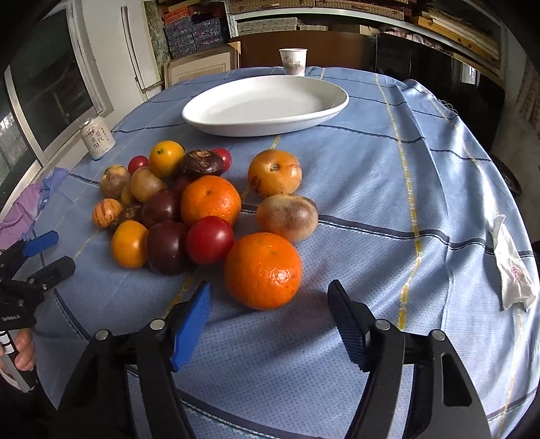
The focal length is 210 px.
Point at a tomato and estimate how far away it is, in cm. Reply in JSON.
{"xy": [211, 238], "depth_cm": 11.8}
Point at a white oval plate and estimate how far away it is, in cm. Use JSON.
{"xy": [276, 104], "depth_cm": 30.6}
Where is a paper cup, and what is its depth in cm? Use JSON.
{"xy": [293, 58], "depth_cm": 39.0}
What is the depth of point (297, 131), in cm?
25.0
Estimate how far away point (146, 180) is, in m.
0.168
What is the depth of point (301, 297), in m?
0.125
